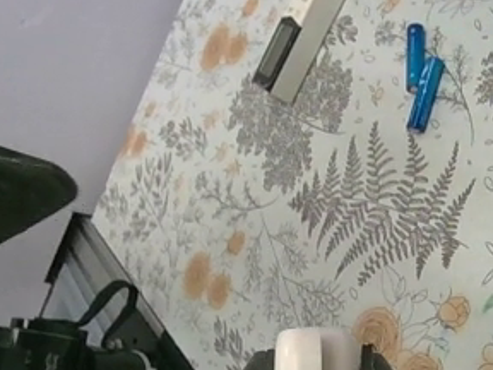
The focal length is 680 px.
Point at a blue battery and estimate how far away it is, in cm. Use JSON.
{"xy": [433, 69], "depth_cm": 38.4}
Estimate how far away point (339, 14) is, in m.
0.478
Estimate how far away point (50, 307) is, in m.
0.776
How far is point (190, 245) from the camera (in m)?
0.563
